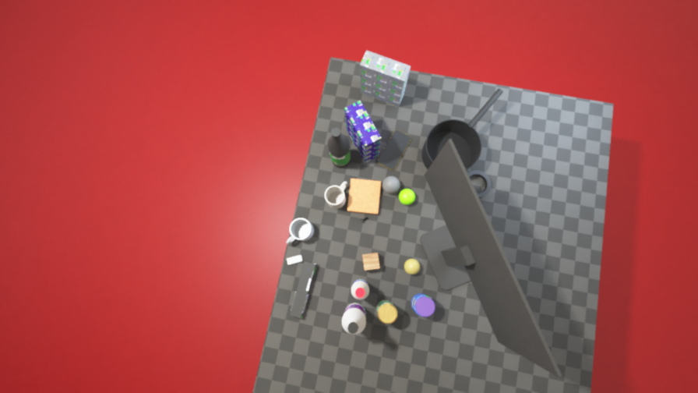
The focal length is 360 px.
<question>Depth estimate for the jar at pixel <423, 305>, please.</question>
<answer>1.22 metres.</answer>
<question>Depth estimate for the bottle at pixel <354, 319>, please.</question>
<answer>1.08 metres.</answer>
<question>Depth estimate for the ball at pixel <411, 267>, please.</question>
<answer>1.29 metres.</answer>
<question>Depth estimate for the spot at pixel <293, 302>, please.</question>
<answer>1.30 metres.</answer>
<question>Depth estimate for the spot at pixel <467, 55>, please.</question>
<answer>2.25 metres.</answer>
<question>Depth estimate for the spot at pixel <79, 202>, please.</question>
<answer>2.17 metres.</answer>
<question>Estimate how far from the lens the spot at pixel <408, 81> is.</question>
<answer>1.48 metres.</answer>
